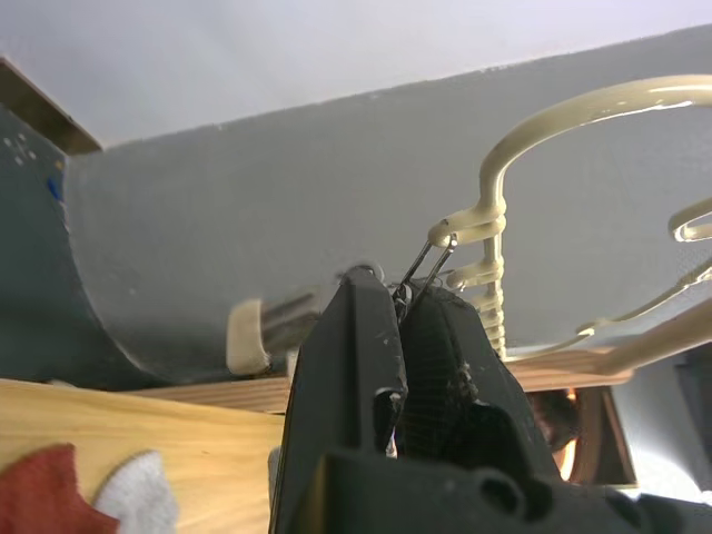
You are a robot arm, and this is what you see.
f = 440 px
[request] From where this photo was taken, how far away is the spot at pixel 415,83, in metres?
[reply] It's roughly 0.771m from the lens.
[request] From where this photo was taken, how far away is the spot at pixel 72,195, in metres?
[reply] It's roughly 0.897m from the lens.
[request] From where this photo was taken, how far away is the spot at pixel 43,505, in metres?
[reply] It's roughly 0.220m from the lens.
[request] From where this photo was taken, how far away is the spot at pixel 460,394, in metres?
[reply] It's roughly 0.064m from the lens.
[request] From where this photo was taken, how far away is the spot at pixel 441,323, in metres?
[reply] It's roughly 0.076m from the lens.
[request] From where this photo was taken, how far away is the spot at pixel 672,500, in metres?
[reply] It's roughly 0.051m from the lens.
